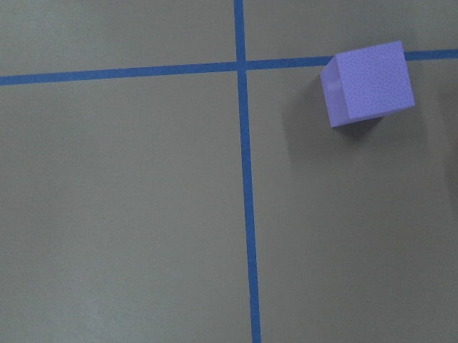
[INFO] breadth of the purple block (metres): 0.079
